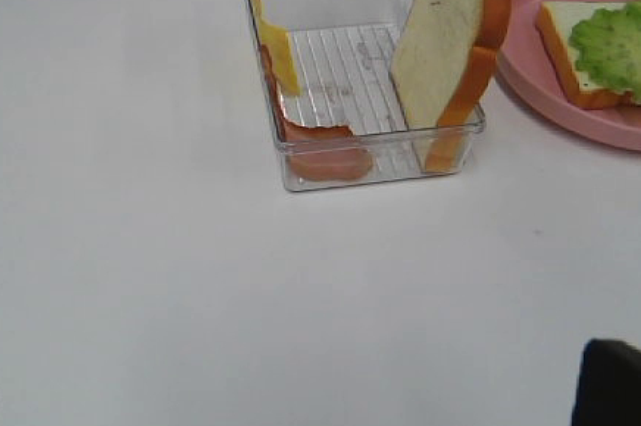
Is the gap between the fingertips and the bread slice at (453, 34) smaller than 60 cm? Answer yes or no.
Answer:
yes
